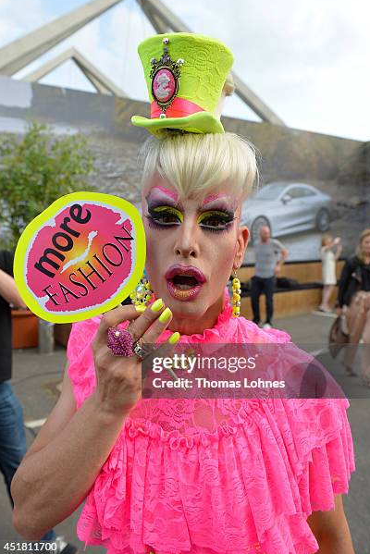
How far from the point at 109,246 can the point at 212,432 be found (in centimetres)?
48

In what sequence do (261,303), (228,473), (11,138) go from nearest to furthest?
(228,473) < (11,138) < (261,303)

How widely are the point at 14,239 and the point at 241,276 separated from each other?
4.80m

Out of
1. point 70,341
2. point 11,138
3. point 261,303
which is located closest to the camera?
point 70,341

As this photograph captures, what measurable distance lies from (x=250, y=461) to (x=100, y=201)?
65cm

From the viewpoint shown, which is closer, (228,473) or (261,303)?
(228,473)

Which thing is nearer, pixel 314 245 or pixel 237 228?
pixel 237 228

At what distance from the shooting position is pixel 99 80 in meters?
16.5

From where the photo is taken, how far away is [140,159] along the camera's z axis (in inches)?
40.6

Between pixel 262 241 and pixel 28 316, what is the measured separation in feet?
12.4

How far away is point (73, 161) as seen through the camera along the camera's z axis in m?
6.23

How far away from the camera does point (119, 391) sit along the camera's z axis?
76cm

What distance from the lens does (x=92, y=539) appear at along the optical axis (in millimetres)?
942

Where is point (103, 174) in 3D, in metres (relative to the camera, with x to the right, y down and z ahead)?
(-1.56, -1.96, 7.71)

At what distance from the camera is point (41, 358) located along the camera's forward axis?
18.3 feet

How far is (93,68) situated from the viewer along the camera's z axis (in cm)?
1571

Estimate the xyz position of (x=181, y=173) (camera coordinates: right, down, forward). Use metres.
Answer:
(-0.01, -0.23, 0.91)

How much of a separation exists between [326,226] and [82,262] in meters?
11.4

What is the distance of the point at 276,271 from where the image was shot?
22.1 feet

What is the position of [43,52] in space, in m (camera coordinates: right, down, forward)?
(-3.82, -6.09, 10.95)

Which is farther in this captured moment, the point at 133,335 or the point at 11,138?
the point at 11,138

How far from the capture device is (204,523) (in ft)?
2.82

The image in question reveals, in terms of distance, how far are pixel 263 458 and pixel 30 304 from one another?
0.61m
